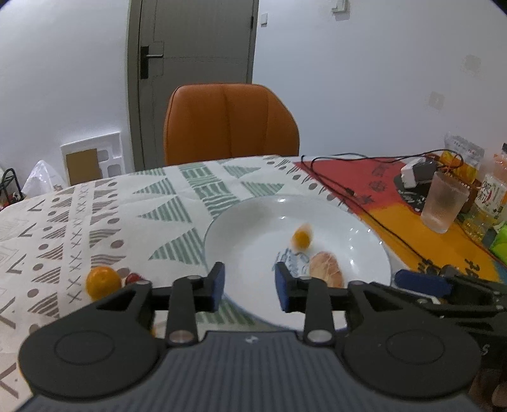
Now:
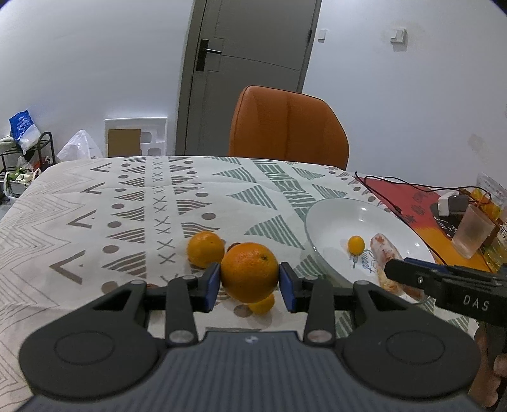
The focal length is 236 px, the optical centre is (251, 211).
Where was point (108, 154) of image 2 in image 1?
[69, 180]
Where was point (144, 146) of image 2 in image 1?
[103, 164]
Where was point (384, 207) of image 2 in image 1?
[327, 193]
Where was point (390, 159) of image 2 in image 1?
[349, 133]
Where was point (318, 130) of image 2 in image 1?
[262, 117]
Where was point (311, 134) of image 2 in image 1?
[254, 123]
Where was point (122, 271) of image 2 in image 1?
[40, 313]
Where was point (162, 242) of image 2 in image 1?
[71, 280]
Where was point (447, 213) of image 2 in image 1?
[413, 184]
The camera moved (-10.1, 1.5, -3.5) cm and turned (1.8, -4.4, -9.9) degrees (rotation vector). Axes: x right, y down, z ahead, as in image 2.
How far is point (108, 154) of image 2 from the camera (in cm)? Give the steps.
Match in image 1: (69, 180)
Lens distortion: too large to triangulate
Depth ~ 141.9 cm
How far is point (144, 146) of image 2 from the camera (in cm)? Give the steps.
Match in image 1: (103, 164)
Lens distortion: too large to triangulate
Depth ~ 151.6 cm
